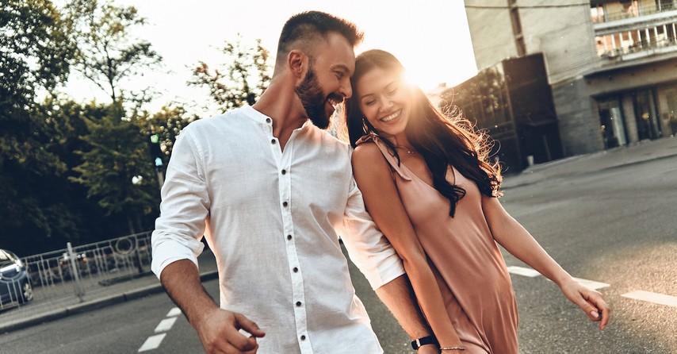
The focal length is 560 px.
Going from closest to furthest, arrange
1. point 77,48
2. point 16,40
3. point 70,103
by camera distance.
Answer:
point 16,40, point 77,48, point 70,103

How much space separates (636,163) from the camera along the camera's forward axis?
19.7 metres

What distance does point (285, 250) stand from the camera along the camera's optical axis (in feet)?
5.76

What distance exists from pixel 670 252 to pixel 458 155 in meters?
4.85

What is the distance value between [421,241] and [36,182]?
1258 inches

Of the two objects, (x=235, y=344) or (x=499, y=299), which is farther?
(x=499, y=299)

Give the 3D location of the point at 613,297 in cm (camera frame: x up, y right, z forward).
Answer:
(-104, 239, 487)

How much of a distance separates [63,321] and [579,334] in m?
9.21

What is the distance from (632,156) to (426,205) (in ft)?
77.3

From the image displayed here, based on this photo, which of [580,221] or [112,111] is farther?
[112,111]

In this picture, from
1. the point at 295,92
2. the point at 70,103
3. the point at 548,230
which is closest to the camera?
the point at 295,92

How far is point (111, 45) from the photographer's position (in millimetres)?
27906

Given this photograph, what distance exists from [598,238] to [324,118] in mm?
6722

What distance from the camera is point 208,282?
11258mm

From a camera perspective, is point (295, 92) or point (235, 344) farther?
point (295, 92)

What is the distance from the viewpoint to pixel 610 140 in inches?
1390

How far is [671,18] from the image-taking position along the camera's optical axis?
36375mm

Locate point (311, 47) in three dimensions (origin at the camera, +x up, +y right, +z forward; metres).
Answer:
(0.47, -0.10, 2.04)

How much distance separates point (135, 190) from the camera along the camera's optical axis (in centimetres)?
1852

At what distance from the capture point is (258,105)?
205 cm

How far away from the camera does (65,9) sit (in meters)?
26.5

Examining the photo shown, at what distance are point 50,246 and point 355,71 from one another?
1202 inches

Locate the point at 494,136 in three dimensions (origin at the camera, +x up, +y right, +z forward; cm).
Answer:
(291, 1133, 4075)
